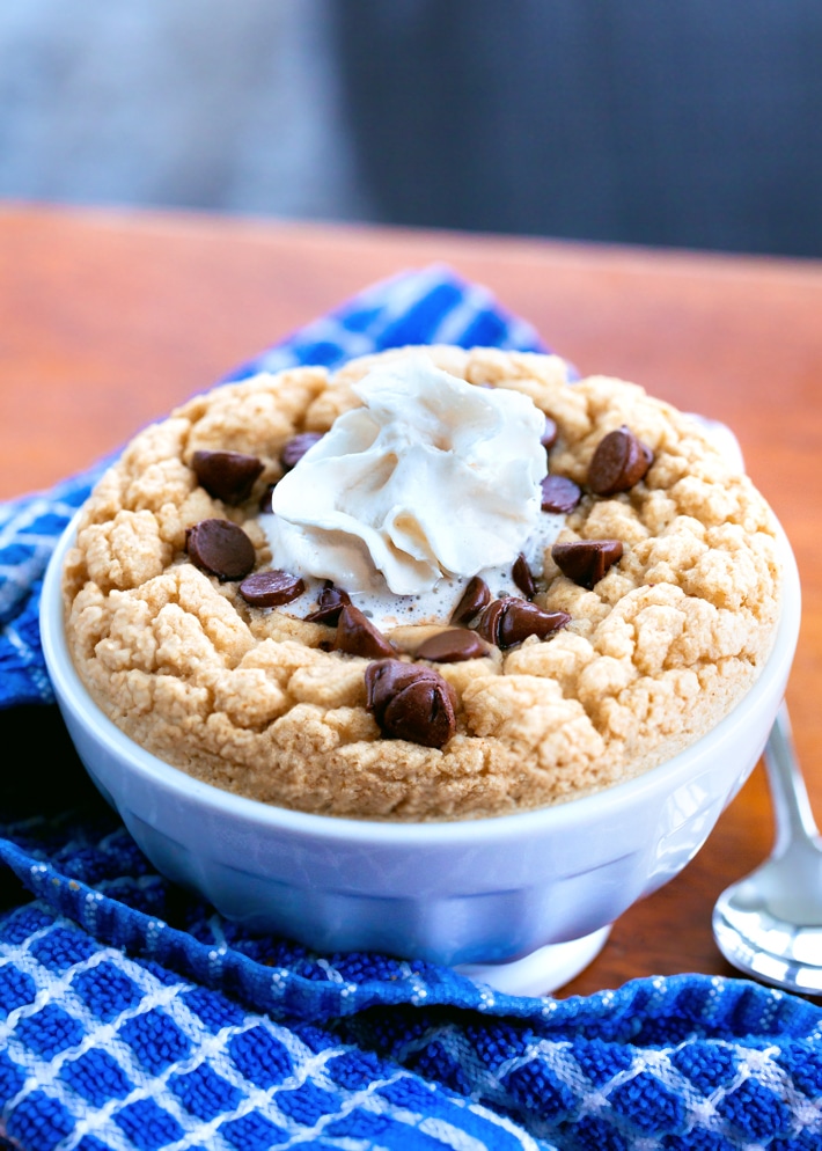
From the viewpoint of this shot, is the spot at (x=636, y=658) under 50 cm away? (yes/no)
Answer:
Yes.
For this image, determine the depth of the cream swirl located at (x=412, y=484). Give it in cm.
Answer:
29.9
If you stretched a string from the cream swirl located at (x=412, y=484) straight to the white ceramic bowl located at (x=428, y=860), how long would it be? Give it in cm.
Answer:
6.5
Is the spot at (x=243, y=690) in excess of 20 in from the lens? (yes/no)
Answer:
No.
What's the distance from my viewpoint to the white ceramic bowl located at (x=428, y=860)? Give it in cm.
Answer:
26.5
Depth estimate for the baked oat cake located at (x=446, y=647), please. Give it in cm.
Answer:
27.9
